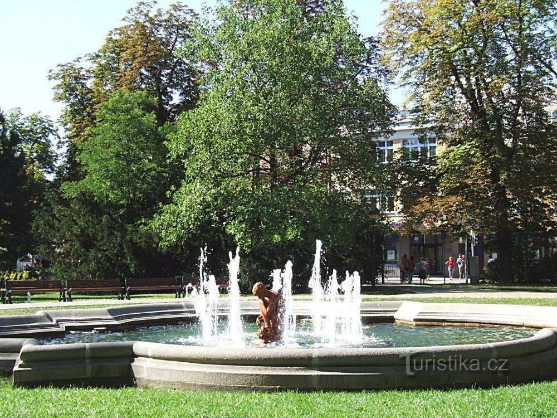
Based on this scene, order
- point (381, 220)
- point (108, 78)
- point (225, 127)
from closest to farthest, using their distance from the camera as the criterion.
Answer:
1. point (225, 127)
2. point (381, 220)
3. point (108, 78)

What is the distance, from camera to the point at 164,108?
37094 millimetres

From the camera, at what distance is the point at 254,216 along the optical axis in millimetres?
25453

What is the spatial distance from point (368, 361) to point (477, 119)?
998 inches

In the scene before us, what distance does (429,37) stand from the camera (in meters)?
30.2

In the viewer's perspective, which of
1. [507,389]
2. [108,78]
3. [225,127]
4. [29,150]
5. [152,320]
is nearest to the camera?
[507,389]

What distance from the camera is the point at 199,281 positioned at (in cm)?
2617

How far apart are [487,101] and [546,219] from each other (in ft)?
20.5

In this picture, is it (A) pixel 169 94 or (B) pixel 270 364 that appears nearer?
(B) pixel 270 364

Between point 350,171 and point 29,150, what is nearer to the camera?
point 350,171

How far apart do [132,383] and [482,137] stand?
24691 millimetres

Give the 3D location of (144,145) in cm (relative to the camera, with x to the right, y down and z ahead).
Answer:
(-635, -299, 3125)

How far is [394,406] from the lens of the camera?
22.1 ft

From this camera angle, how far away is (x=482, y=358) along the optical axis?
308 inches

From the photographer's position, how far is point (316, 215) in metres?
24.7

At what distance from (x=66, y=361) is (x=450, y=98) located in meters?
26.6

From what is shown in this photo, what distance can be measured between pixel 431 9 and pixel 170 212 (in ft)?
50.7

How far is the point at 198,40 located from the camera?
27.1 metres

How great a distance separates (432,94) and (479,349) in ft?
82.4

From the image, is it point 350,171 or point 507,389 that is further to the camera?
point 350,171

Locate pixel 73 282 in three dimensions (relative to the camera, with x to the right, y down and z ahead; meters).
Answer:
(-7.63, 2.74, 24.52)

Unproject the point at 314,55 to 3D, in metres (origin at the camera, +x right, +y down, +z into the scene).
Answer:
(1.42, -5.96, 25.62)

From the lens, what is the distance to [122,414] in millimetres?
6504
